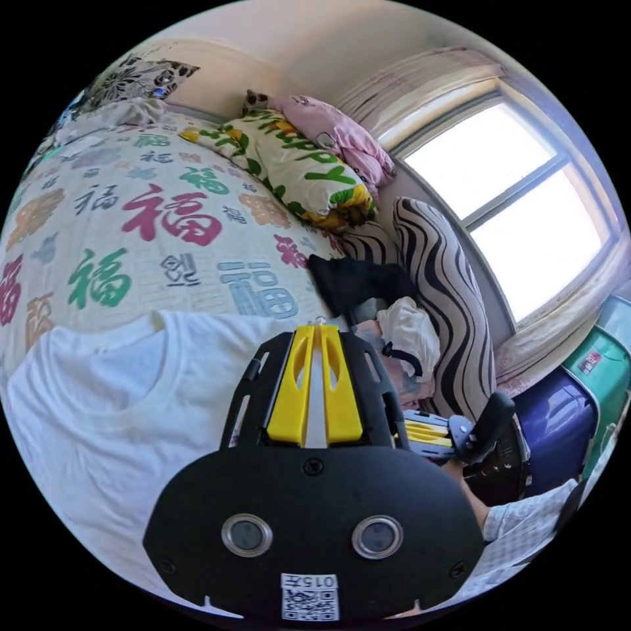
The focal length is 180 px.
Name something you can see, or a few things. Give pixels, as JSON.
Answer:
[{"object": "bed cover", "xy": [131, 230]}, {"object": "white t-shirt", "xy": [125, 400]}]

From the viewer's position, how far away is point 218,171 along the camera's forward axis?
44.6cm

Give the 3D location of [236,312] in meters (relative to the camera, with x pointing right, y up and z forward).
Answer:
(-0.134, 0.016, 0.287)

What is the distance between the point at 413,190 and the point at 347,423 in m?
1.246

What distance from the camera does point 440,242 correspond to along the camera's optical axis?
0.543 meters

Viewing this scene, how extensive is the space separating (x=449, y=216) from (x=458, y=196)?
0.342 metres

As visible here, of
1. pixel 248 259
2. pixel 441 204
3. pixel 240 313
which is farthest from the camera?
pixel 441 204

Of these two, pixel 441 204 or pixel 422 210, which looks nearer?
pixel 422 210

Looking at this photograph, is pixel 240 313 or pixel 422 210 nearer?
pixel 240 313

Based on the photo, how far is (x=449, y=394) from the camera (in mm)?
420

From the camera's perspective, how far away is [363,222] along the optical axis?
81.8 centimetres

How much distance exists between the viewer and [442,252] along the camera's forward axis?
52.6 cm

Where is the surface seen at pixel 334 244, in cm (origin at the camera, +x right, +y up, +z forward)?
(7.5, 34.6, 78.2)

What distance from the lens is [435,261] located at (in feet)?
1.716

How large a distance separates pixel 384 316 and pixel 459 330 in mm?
233

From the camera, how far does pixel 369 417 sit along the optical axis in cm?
6.5

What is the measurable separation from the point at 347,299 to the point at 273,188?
0.553 meters

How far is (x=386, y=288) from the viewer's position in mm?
560
